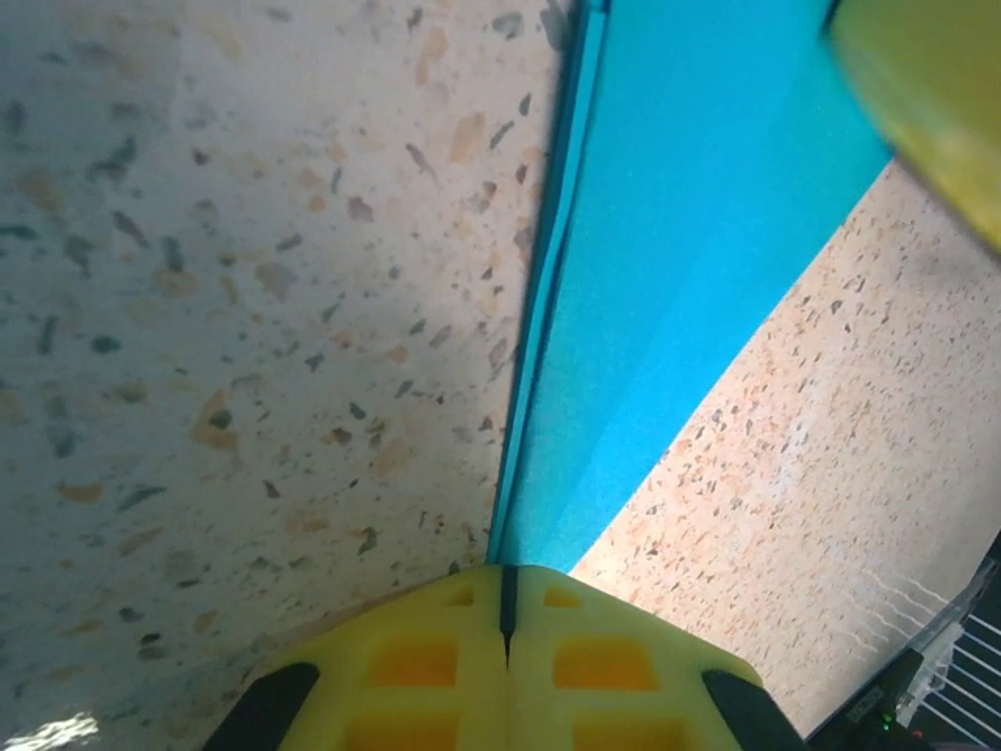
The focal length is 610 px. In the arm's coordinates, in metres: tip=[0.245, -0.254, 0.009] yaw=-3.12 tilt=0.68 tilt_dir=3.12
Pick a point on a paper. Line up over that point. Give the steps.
Paper: at (688, 235)
Where the gripper would land: (499, 588)
Error right in the image ≈ 0.034 m
Error up in the image ≈ 0.050 m
Image right, in the arm's axes = (cos(yaw), sin(yaw)) = (cos(-3.12), sin(-3.12)) = (-1.000, -0.022)
Image up, in the arm's axes = (-sin(yaw), cos(yaw)) = (0.022, -1.000)
Move = error right × image right + error up × image up = 0.034 × (-1.000, -0.022) + 0.050 × (0.022, -1.000) = (-0.033, -0.051) m
Goal = tip + move = (0.245, -0.254) + (-0.033, -0.051) = (0.212, -0.305) m
Length of the move = √((-0.033)² + (-0.051)²) = 0.061 m
Already lined up (within 0.02 m)? 0.061 ≥ 0.02, so no
